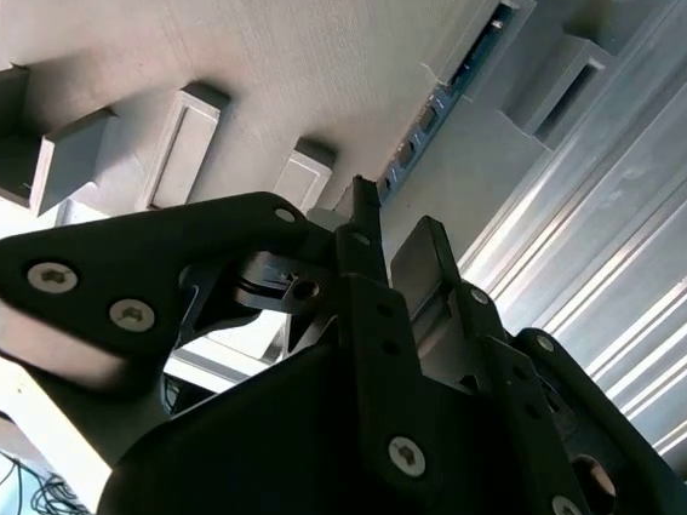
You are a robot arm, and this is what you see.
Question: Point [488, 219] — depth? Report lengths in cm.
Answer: 21.2 centimetres.

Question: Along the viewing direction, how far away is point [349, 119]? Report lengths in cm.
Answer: 19.1 centimetres.

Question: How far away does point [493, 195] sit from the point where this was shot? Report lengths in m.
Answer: 0.206 metres.

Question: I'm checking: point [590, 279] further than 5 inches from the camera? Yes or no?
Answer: Yes.

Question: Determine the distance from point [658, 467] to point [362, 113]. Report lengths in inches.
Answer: 5.8 inches.

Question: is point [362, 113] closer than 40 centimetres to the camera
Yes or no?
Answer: Yes.

